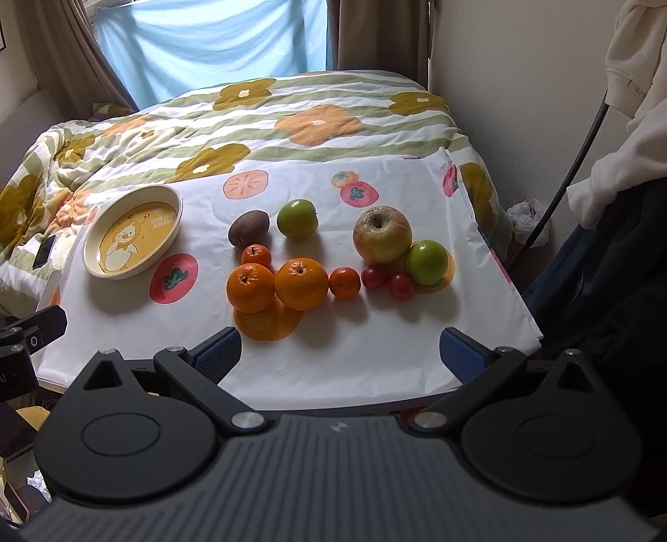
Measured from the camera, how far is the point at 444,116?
0.930 m

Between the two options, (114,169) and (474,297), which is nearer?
(474,297)

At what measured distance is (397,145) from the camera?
2.881ft

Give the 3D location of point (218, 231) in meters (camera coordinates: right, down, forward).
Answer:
(-0.179, -0.038, 0.444)

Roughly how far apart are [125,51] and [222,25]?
1.962 ft

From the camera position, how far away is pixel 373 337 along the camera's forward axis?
335 mm

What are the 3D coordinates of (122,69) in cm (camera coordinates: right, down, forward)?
(-124.4, -108.2, 122.9)

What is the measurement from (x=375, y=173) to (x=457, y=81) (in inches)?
38.91

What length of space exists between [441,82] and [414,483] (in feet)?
5.233

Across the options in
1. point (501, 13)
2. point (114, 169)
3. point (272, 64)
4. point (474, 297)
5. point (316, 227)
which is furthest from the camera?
point (272, 64)

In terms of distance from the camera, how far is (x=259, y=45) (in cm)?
135.7

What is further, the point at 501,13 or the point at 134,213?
the point at 501,13

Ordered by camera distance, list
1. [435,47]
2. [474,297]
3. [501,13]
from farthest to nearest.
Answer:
[435,47] → [501,13] → [474,297]

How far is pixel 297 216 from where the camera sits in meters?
0.397

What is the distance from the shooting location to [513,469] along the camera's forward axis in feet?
0.123

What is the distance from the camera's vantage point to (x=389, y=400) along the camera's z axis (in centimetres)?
28.4

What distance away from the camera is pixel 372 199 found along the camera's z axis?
474 millimetres

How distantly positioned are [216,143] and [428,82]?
113.4cm

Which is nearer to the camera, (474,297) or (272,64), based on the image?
(474,297)

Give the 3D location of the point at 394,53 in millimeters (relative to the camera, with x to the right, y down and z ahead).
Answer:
(297, -1050, 1347)

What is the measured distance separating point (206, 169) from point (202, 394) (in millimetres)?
904

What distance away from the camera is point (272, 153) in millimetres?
872

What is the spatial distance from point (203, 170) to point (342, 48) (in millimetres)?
1012
